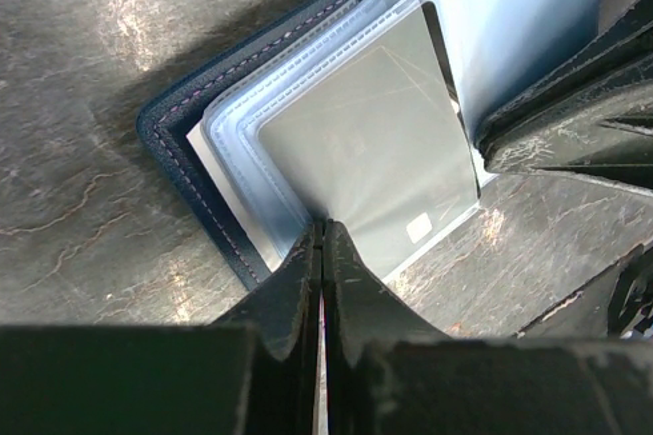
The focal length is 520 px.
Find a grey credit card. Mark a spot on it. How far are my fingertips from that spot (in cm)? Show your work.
Where the fingertips would meet: at (322, 236), depth: about 14.9 cm
Grey credit card: at (369, 148), depth: about 14.5 cm
Ahead = object depth - fingertip depth = 14.5 - 14.9 = -0.4 cm
Right of the fingertips: about 1.3 cm
Down from the fingertips: about -2.5 cm
Straight-line distance = sqrt(ahead^2 + right^2 + down^2) = sqrt((-0.4)^2 + 1.3^2 + (-2.5)^2) = 2.8 cm
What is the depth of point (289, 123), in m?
0.13
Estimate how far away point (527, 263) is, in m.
0.26
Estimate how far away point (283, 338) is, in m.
0.07
